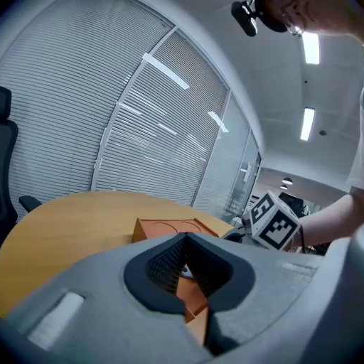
Q: Relative to the camera, is the box @ (165, 230) farther off than pixel (269, 186)? (yes/no)
A: no
Q: Do you think pixel (99, 170) or pixel (144, 225) is closer to the camera? Tell me briefly.
A: I'd say pixel (144, 225).
Q: Depth of pixel (235, 180) from the viewer? [mm] Tell me briefly.
A: 2096 millimetres.
Q: How much larger is the depth of pixel (252, 155) than that of pixel (260, 212)? [mm] Tell me briefly.
A: 2295 millimetres, approximately.
Q: Would pixel (218, 162) be more than 3000 millimetres from the camera in this shot? (yes/no)
A: no
